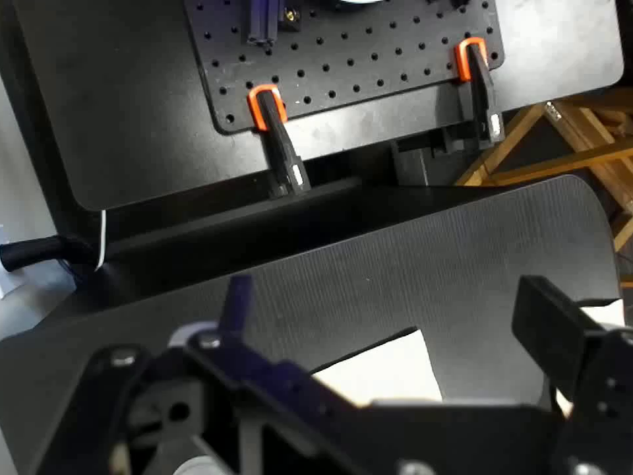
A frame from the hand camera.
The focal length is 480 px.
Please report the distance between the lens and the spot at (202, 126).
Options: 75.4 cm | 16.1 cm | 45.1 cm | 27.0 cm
45.1 cm
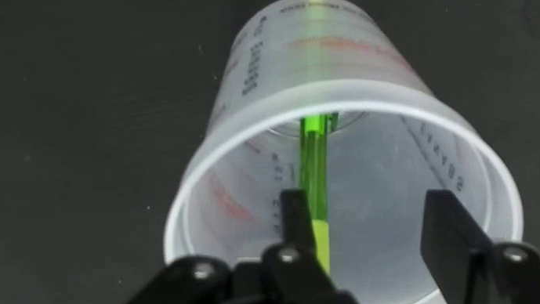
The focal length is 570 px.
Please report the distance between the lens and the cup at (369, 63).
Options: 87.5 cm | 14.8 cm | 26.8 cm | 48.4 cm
14.8 cm
